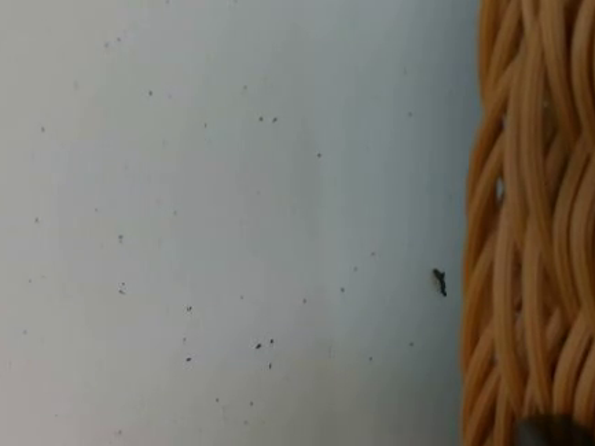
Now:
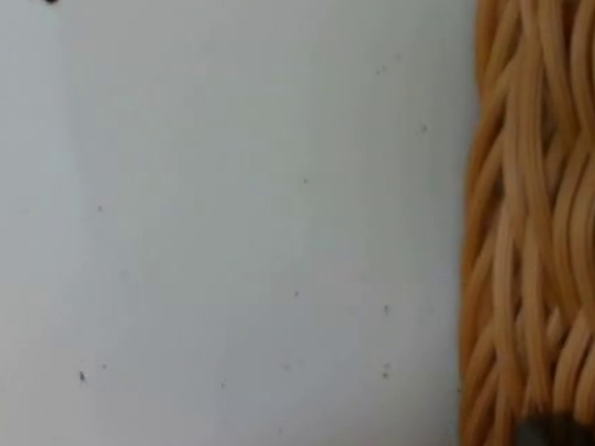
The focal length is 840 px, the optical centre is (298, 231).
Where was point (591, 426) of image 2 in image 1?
on the gripper
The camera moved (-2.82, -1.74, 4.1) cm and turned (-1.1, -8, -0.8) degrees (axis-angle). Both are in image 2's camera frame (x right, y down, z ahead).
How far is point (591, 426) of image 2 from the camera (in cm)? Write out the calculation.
Same point in image 1: it moves with the camera, so can't triangulate
Depth ≈ 10.8 cm
